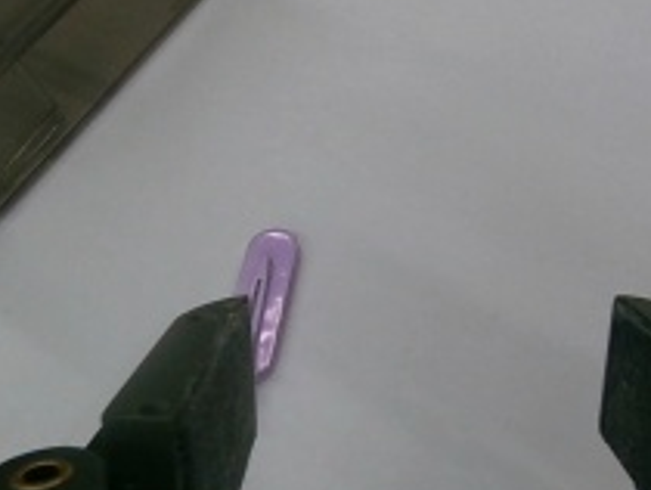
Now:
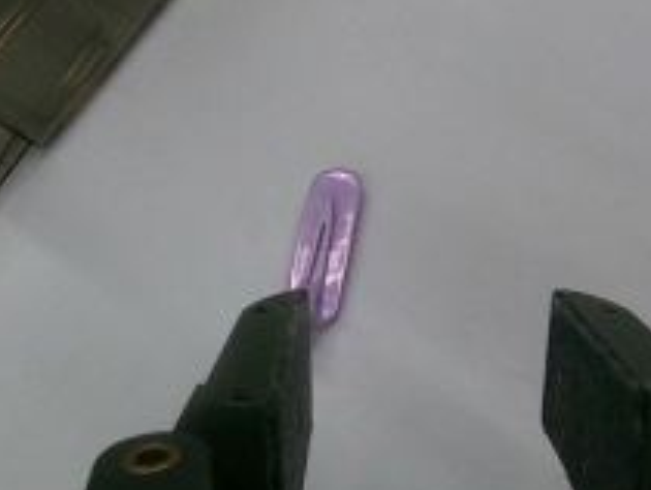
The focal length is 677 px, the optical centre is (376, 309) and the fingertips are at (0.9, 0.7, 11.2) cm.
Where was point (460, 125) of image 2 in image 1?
[394, 187]
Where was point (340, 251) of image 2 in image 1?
[275, 307]
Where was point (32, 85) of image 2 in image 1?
out of view
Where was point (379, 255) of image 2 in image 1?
[316, 310]
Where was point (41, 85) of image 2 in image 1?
out of view
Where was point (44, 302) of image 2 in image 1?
out of view
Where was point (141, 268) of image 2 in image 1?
[81, 329]
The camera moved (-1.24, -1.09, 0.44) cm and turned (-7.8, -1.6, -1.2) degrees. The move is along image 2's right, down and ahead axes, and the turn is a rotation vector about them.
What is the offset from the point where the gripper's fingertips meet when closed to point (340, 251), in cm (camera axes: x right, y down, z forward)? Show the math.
In image 1: (275, 307)
Lens distortion: small
With the camera's turn undone = (275, 307) rotated by (7.8, 1.6, 1.2) degrees = (294, 212)
Shift in x = 294 - 340 = -46 px
Pixels from centre = 294 - 376 = -82 px
Depth = (focal length × move right - pixels from centre × move ahead) / shift = (677 × (-1.24) - (-82) × 0.44) / (-46) = (-839.48 - (-36.08)) / (-46) = -803.4 / (-46) = 17.5 cm
Right of the camera = (x - centre x) × depth / focal length = (340 - 376) × 17.5 / 677 = -0.9 cm
Down from the camera = (y - centre y) × depth / focal length = (251 - 309) × 17.5 / 677 = -1.5 cm
From the fingertips = (right, down, depth) - fingertips = (-0.9, -1.5, 17.5) - (0.9, 0.7, 11.2) = (-1.8, -2.2, 6.3) cm
Would the fingertips close on that exact spot? no
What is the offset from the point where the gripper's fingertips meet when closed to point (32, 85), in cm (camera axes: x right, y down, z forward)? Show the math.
In image 1: out of view, so can't triangulate
Depth by eye ≈ 18.9 cm
Right of the camera = (x - centre x) × depth / focal length = (32 - 376) × 18.9 / 677 = -9.6 cm
Down from the camera = (y - centre y) × depth / focal length = (85 - 309) × 18.9 / 677 = -6.3 cm
From the fingertips = (right, down, depth) - fingertips = (-9.6, -6.3, 18.9) - (0.9, 0.7, 11.2) = (-10.5, -7.0, 7.7) cm
Would the fingertips close on that exact spot? no
